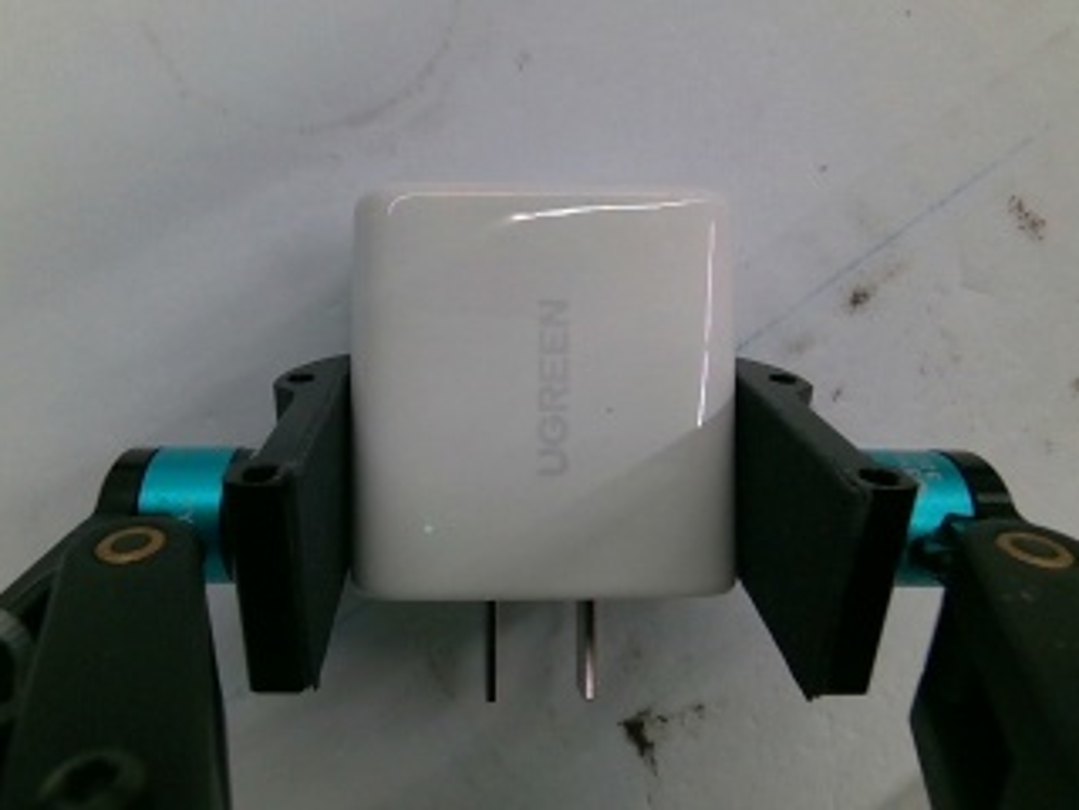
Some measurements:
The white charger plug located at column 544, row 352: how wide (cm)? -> 4.1 cm.
